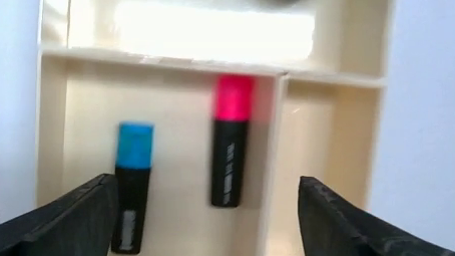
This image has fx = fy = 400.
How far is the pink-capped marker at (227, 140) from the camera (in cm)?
31.2
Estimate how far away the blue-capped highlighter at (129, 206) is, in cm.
31.8
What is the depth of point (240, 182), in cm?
31.8
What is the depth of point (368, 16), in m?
0.29
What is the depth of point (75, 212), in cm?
10.9
